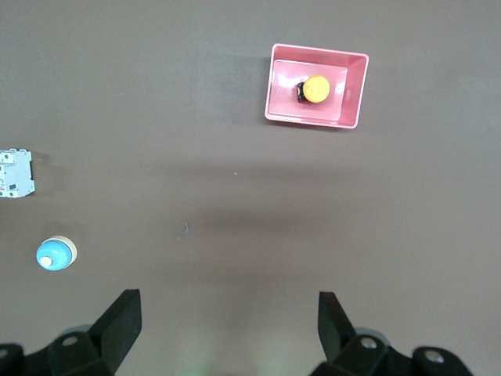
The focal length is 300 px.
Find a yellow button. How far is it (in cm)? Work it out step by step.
Pixel: (315, 89)
Edge pixels: (316, 75), (316, 102)
Apparent span = 102 − 75 = 27 px
Actual span ≈ 3.8 cm
Depth = focal length × actual span / apparent span = 300 × 3.8 / 27 = 42.2 cm
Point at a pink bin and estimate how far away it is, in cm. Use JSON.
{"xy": [294, 63], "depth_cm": 51.0}
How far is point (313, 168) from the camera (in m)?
0.56
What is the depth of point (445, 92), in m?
0.53
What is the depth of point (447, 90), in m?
0.53
